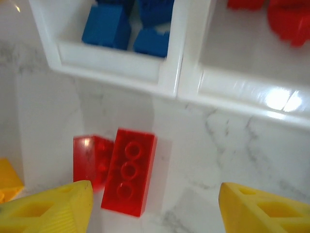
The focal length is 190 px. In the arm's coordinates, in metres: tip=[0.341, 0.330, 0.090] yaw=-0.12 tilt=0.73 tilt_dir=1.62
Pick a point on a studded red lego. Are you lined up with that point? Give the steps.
Studded red lego: pixel (128, 170)
Spot straight below the gripper: (169, 184)
Gap right in the image ≈ -0.031 m
Gap up in the image ≈ 0.011 m
Image right, in the arm's axes = (cos(yaw), sin(yaw)) = (cos(-0.12), sin(-0.12)) = (0.993, -0.120)
Image up, in the arm's axes = (-sin(yaw), cos(yaw)) = (0.120, 0.993)
Move = gap right × image right + gap up × image up = -0.031 × (0.993, -0.120) + 0.011 × (0.120, 0.993) = (-0.029, 0.015) m
New position = tip + move = (0.341, 0.330) + (-0.029, 0.015) = (0.312, 0.345) m
Distance to move = √((-0.029)² + 0.015²) = 0.033 m
Lined up (within 0.02 m)? 0.033 ≥ 0.02, so no
